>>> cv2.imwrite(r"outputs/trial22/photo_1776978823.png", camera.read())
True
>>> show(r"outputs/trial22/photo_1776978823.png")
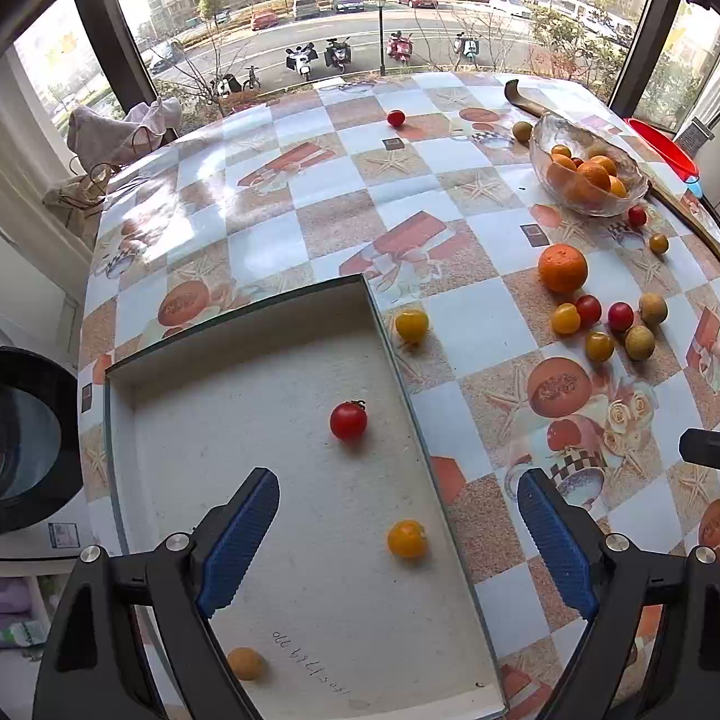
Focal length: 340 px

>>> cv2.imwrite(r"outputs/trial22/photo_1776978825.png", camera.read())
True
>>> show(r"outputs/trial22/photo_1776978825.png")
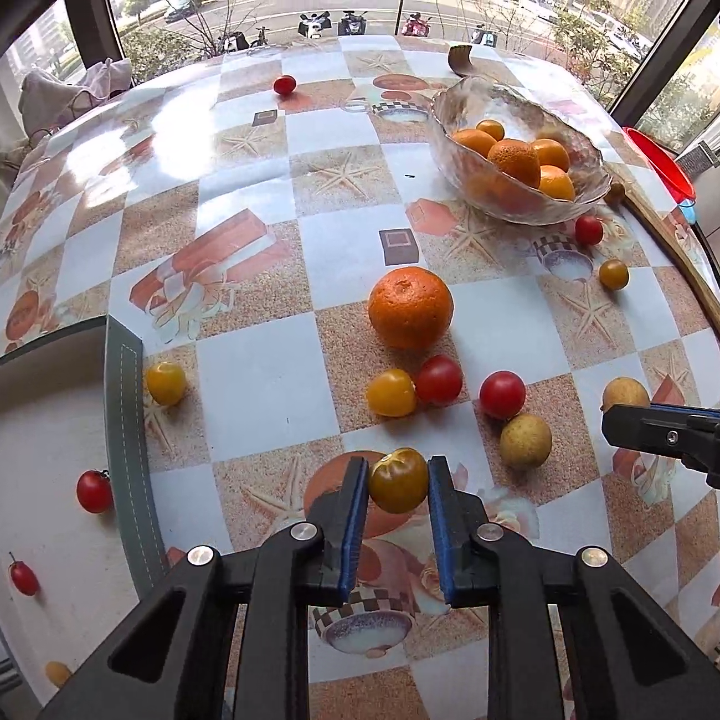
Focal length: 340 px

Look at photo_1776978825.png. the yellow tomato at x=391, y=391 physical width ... 2 cm
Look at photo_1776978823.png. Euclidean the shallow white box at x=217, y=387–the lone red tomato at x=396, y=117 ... 33 cm
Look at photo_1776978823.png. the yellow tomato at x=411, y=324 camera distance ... 21 cm
